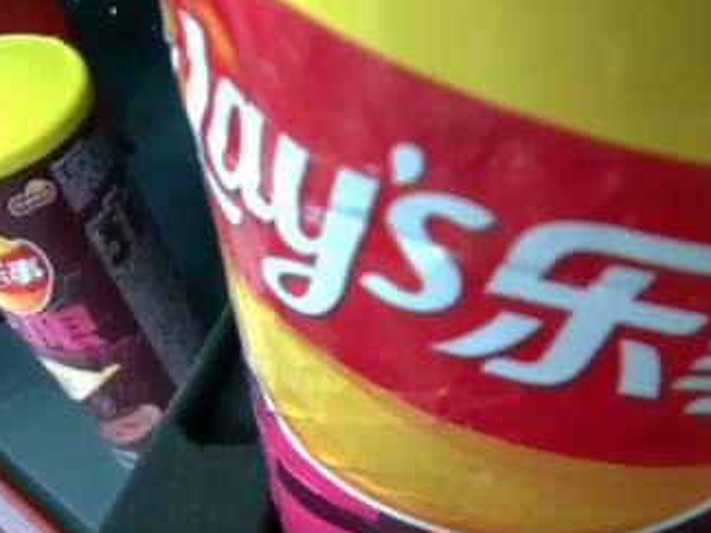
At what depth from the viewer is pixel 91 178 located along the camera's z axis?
10.35 inches

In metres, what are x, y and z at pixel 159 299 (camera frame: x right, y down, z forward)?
(-0.083, 0.014, 0.314)

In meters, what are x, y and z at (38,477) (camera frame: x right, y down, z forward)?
(-0.165, 0.110, 0.391)

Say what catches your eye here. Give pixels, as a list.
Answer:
- held can (593, 185)

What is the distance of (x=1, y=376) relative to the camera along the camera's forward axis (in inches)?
17.37

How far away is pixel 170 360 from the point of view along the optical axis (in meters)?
0.333

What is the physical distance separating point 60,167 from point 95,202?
2.1 centimetres

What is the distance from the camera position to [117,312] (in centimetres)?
29.7

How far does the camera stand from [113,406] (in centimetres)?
32.8

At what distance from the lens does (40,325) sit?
28.5 centimetres

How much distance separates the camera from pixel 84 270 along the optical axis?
0.909 feet

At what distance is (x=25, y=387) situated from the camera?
1.421 ft
